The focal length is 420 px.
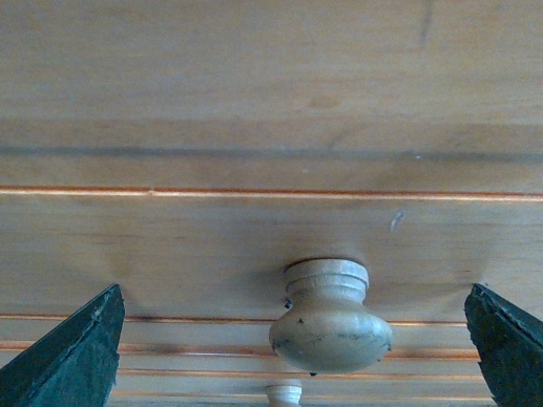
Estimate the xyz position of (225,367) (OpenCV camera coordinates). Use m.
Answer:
(-0.019, 0.069, 0.174)

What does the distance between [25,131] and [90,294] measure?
0.187ft

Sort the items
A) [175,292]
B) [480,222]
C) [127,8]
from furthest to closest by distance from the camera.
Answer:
[175,292], [480,222], [127,8]

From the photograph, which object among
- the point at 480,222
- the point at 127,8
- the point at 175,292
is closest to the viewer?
the point at 127,8

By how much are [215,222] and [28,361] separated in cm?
4.1

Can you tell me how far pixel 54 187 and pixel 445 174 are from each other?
6.2cm

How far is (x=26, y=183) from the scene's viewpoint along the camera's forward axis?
0.065 meters

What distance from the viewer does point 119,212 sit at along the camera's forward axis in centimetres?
7.2

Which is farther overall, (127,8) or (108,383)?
(108,383)

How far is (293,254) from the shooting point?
84 millimetres

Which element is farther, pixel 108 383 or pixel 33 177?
pixel 108 383

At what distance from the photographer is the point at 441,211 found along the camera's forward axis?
72 mm

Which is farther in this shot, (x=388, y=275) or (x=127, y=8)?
(x=388, y=275)

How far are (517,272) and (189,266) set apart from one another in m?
0.073

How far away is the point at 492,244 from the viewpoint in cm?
8.4

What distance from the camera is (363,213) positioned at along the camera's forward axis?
0.071 meters

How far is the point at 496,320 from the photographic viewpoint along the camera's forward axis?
8.6cm

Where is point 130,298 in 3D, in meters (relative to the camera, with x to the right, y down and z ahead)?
(-0.036, 0.025, 0.107)

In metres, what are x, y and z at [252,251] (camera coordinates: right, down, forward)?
(-0.004, 0.009, 0.083)

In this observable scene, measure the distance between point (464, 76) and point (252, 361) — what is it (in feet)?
0.453

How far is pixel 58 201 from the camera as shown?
0.228 ft

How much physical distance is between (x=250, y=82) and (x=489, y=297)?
6.9 centimetres

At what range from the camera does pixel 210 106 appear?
0.056m
